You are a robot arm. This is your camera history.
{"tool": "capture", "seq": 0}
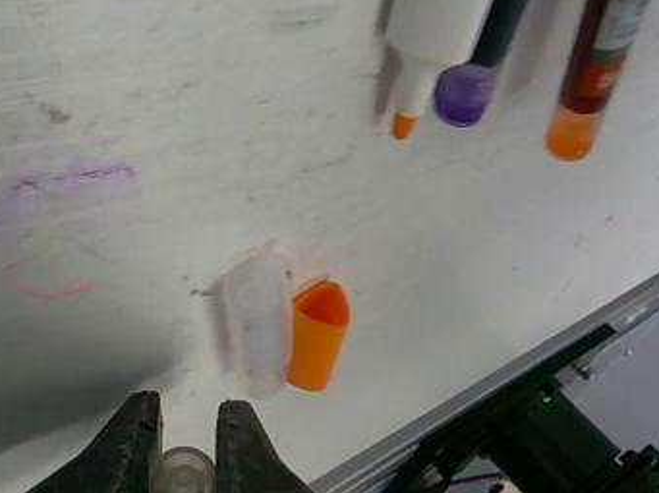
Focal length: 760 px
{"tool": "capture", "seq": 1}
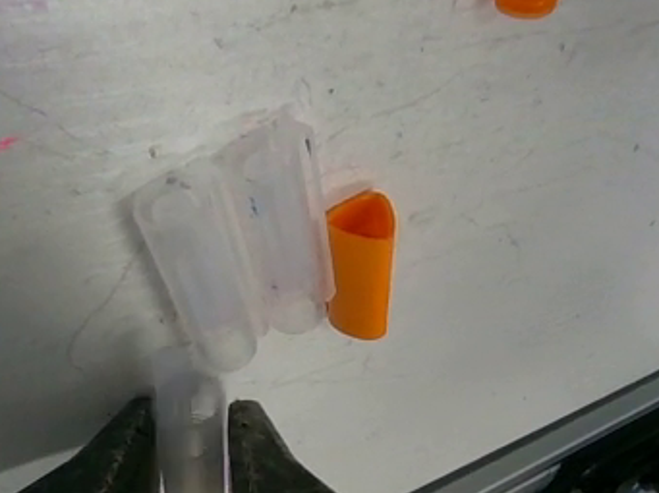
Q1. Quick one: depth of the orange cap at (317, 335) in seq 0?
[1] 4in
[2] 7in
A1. 2

